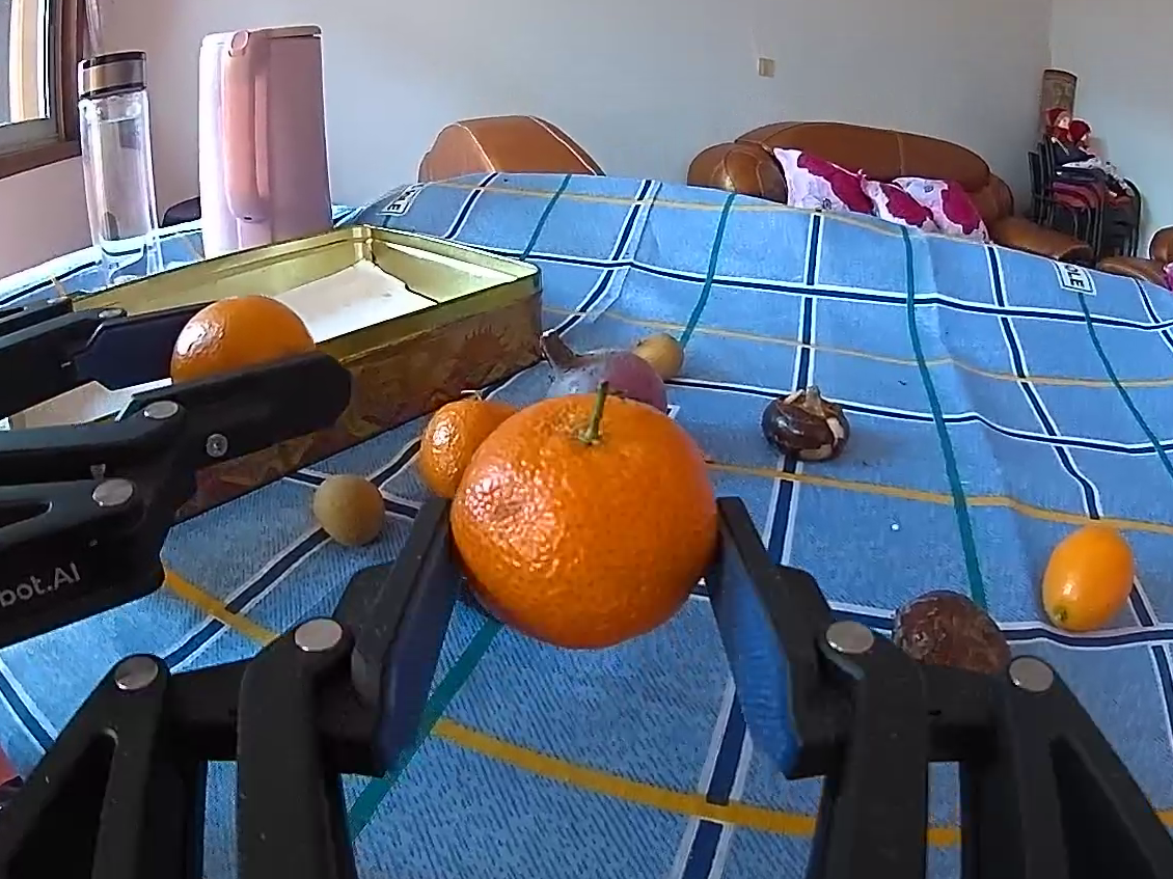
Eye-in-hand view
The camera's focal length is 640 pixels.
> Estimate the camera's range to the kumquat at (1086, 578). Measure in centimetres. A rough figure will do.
Close to 15 cm.
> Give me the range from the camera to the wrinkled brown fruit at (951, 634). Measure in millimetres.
139 mm from the camera.
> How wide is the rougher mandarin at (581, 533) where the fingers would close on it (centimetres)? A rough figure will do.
About 4 cm.
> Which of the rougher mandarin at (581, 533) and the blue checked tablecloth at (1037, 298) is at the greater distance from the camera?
The blue checked tablecloth, by depth.
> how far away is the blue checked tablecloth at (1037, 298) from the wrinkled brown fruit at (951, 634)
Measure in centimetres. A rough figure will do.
38 cm
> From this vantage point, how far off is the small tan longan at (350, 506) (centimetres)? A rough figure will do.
About 20 cm.
